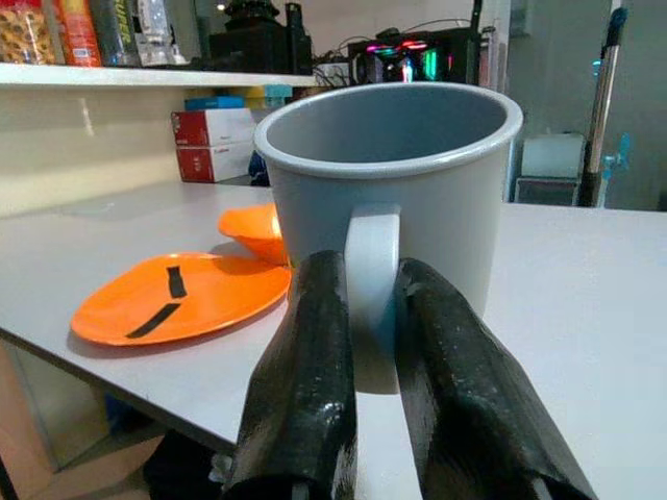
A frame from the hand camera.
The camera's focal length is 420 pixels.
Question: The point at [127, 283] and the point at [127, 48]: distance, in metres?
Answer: 0.712 metres.

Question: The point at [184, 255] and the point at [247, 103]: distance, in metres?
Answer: 0.813 metres.

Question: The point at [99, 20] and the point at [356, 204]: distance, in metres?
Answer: 1.048 metres.

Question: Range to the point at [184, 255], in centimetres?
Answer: 54.4 centimetres.

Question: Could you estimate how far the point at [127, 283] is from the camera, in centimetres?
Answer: 47.6 centimetres.

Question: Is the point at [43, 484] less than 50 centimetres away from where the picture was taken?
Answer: No.

